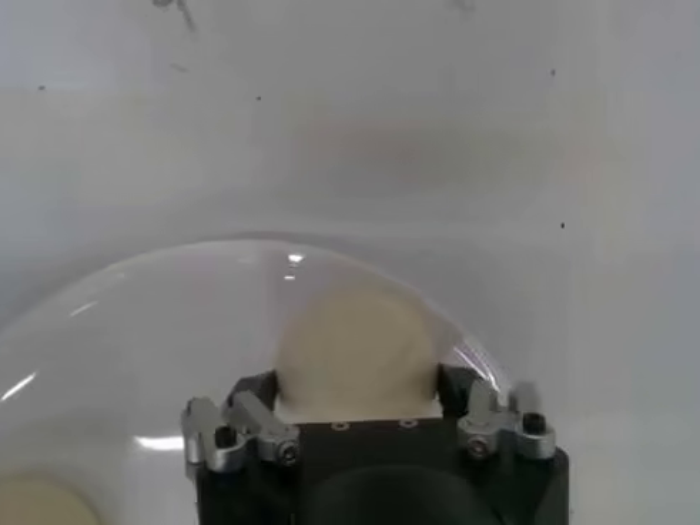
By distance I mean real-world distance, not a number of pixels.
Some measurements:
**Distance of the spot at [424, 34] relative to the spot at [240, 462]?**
0.243 m.

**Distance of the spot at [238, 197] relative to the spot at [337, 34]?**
0.107 m.

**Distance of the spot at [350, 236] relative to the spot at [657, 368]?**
0.198 m.

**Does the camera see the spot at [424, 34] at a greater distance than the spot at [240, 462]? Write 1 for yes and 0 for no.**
1

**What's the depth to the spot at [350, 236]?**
0.255 m.

